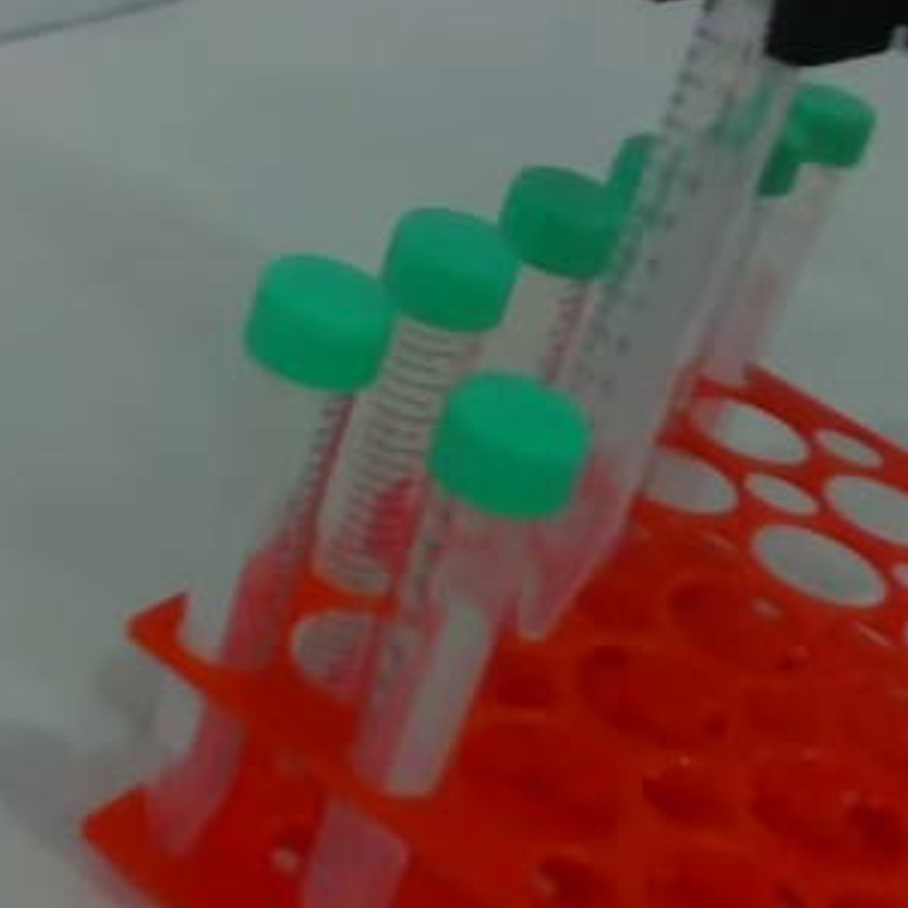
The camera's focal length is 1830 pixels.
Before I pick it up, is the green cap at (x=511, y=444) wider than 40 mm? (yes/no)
no
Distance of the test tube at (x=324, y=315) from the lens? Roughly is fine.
~257 mm
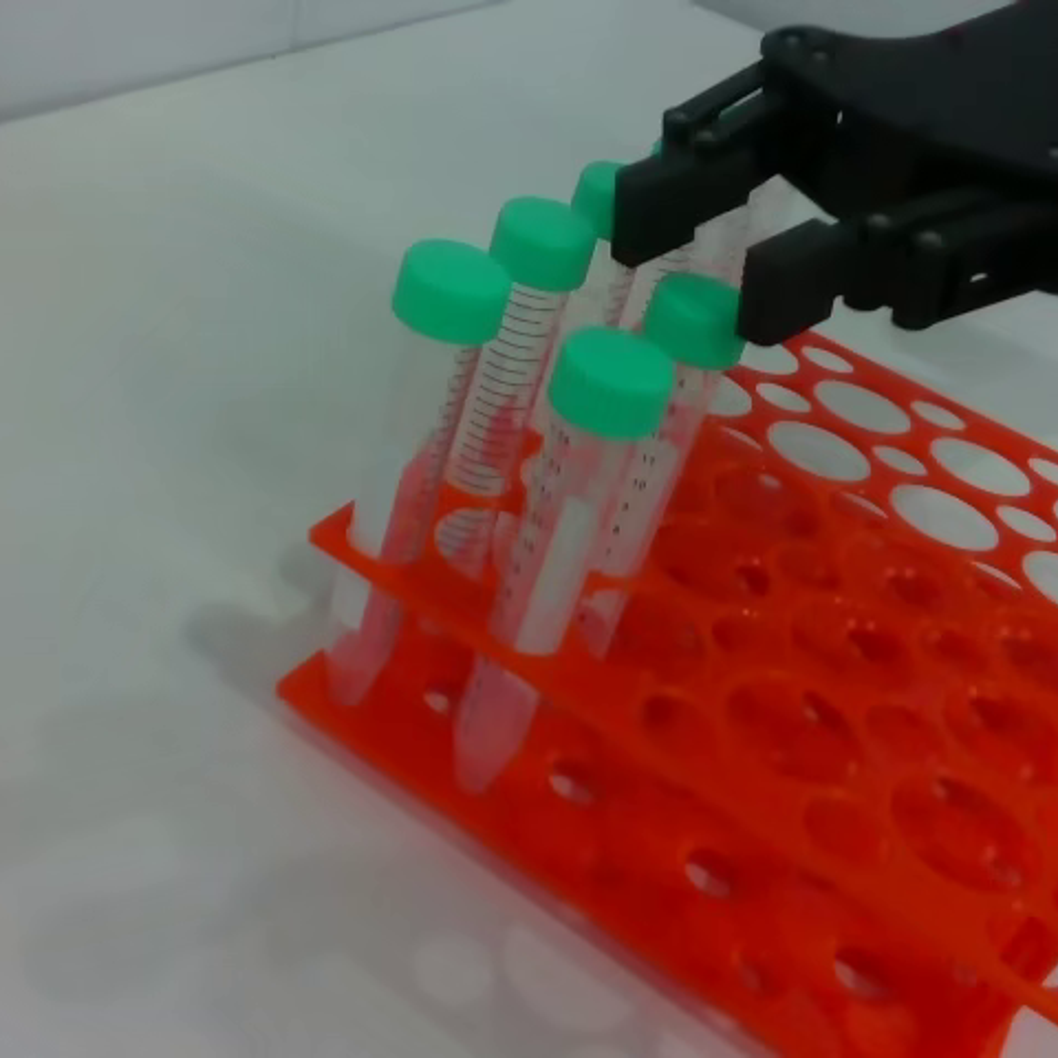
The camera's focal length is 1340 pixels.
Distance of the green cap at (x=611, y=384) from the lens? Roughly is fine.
~231 mm
